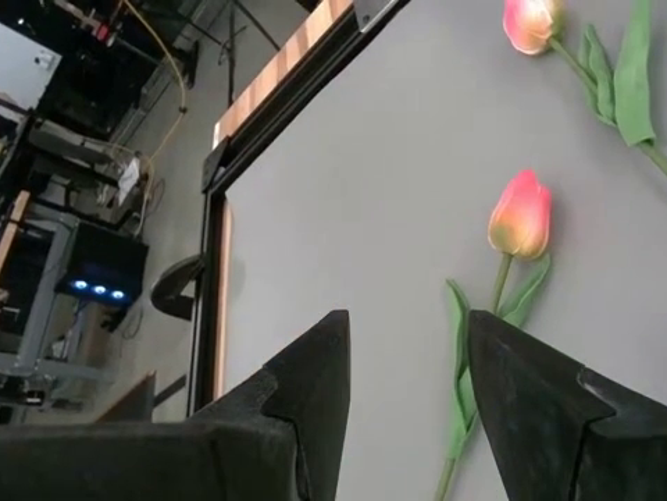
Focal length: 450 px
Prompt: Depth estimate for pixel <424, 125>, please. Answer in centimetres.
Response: Estimated at 34.4 cm.

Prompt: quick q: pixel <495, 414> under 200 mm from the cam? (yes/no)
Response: Yes.

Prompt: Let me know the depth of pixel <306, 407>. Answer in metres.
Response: The camera is 0.063 m from pixel <306, 407>.

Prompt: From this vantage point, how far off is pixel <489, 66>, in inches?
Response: It's 12.3 in away.

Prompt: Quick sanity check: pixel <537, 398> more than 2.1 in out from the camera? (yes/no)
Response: Yes.

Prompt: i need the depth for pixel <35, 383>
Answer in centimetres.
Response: That's 316.3 cm.

